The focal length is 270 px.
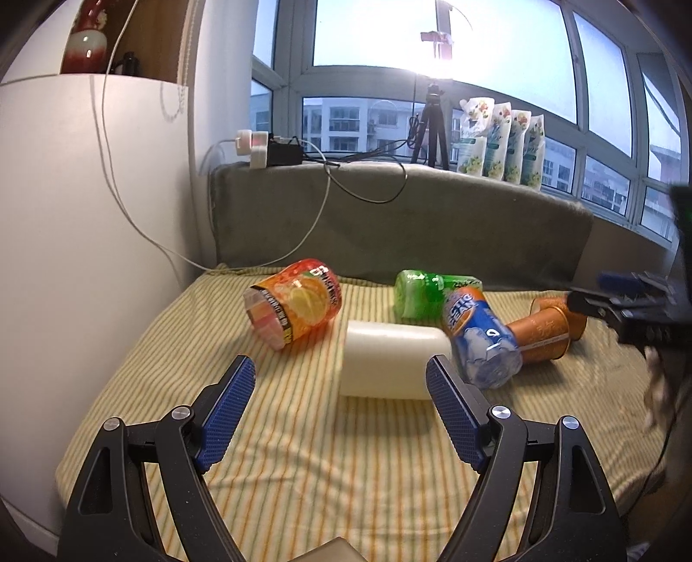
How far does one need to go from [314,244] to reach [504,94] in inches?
51.36

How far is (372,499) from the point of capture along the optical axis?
0.150 meters

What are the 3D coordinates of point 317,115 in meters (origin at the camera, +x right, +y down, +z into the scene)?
(-0.112, -0.803, 1.048)

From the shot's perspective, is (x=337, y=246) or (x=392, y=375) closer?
(x=392, y=375)

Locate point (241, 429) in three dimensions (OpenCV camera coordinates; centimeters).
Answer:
(-8.9, 12.7, 20.1)

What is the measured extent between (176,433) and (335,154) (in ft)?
4.148

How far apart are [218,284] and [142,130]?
1.002 ft

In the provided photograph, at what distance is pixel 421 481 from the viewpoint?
162 millimetres

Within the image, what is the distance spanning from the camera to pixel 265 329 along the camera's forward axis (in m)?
0.306

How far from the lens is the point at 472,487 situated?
0.148 meters

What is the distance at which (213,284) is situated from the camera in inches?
16.80

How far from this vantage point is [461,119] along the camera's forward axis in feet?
1.856

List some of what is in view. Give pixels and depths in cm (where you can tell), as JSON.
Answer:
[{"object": "power strip", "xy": [268, 149], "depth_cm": 42.5}, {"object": "grey padded ledge", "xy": [402, 216], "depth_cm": 44.7}, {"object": "white cup", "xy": [392, 360], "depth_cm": 21.5}, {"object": "white cabinet", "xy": [87, 238]}, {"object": "green cup", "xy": [428, 292], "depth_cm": 33.1}, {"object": "tripod", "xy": [434, 128], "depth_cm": 47.5}]

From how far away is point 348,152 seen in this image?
1131 mm

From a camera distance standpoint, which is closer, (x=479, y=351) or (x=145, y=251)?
(x=479, y=351)

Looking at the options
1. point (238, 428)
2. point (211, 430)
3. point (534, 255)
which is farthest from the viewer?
point (534, 255)

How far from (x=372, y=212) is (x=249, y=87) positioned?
584mm

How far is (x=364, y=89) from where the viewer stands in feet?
3.120
